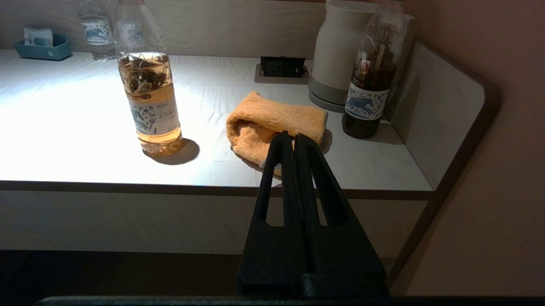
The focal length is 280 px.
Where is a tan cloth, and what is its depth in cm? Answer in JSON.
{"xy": [262, 117], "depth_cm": 41.8}
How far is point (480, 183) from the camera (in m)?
0.339
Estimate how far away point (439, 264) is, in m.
0.413
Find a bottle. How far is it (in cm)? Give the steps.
Pixel: (381, 46)
Edge pixels: (355, 62), (395, 73)
Apparent size = sqrt((395 - 355)^2 + (73 - 62)^2) = 41 px
True size ≈ 6.1 cm
Depth = focal length * true size / apparent size = 280 * 6.1 / 41 = 41.7 cm
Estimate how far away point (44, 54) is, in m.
0.710
